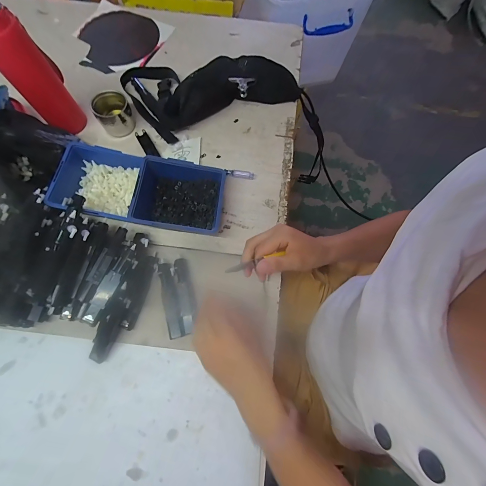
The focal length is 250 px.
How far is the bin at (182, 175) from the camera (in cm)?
43.7
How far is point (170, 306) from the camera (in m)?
0.41
